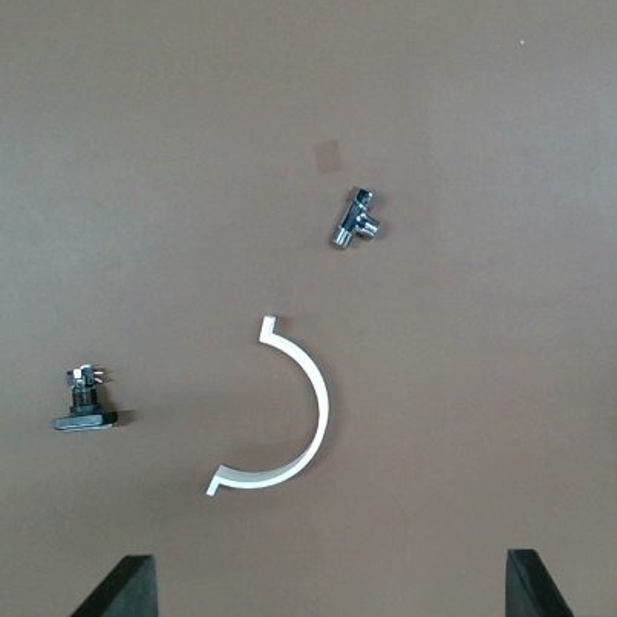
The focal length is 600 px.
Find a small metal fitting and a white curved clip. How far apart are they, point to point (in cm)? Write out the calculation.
Small metal fitting: pixel (86, 415), depth: about 59.5 cm
White curved clip: pixel (225, 476), depth: about 60.7 cm
Offset in the image plane: about 15.2 cm
Depth offset = 60.7 - 59.5 = 1.2 cm
Straight-line distance = sqrt(offset in the image plane^2 + depth offset^2) = sqrt(15.2^2 + 1.2^2) = 15.2 cm
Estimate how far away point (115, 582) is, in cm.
13.4
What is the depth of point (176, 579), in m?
0.636
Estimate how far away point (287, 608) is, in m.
0.641
